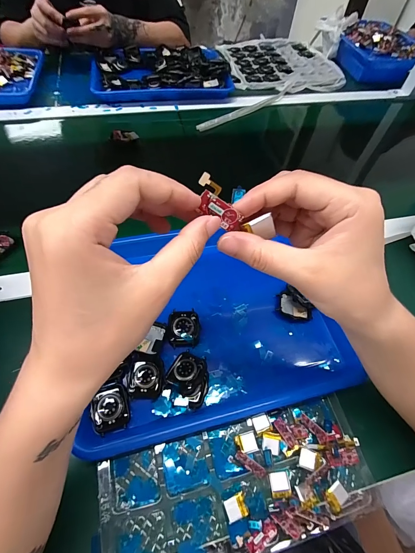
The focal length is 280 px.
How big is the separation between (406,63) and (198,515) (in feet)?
3.48

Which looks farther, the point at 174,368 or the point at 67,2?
the point at 67,2

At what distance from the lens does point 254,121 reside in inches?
78.95

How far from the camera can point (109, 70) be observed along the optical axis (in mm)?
722

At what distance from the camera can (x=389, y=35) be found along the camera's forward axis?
81.5cm

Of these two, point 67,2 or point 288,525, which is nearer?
point 288,525

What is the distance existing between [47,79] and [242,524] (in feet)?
3.04

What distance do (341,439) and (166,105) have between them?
0.72 metres

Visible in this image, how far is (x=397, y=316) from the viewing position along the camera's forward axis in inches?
7.52

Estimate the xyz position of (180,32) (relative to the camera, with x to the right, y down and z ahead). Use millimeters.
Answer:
(-79, -710, 824)

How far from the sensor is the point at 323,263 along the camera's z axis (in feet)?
0.54

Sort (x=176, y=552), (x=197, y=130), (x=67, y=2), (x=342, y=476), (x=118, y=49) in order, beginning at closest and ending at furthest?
(x=176, y=552) < (x=342, y=476) < (x=197, y=130) < (x=118, y=49) < (x=67, y=2)

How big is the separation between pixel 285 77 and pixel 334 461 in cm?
85.3

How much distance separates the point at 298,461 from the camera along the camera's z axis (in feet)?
0.95

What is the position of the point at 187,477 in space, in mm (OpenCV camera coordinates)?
(-20, 201, 283)

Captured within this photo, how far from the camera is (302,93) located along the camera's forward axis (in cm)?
73.5

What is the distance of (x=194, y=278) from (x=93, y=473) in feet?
0.76

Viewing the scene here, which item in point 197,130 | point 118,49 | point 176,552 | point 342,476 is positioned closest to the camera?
point 176,552

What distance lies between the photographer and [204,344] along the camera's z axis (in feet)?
1.11

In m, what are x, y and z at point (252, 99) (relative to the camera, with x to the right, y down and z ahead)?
(0.108, -0.430, 0.689)

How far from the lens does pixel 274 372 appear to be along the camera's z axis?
0.33m

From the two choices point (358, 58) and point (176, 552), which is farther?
point (358, 58)

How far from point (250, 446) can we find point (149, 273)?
250 millimetres
